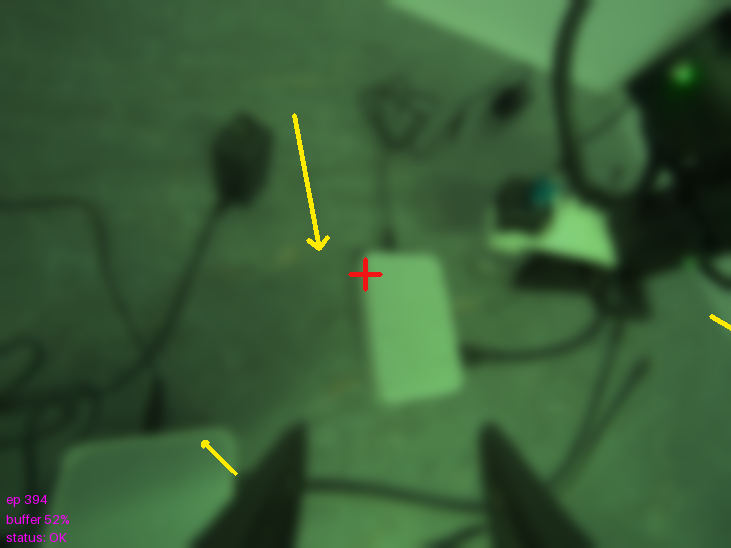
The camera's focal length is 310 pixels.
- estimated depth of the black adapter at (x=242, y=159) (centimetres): 20.1
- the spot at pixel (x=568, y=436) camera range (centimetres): 27.8
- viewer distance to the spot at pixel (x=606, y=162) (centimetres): 51.2
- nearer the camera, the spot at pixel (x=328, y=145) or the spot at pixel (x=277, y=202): spot at pixel (x=277, y=202)
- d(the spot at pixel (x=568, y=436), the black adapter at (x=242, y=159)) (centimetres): 34.9
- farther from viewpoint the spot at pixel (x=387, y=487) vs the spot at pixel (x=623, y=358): spot at pixel (x=623, y=358)
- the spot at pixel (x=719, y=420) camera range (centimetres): 37.6
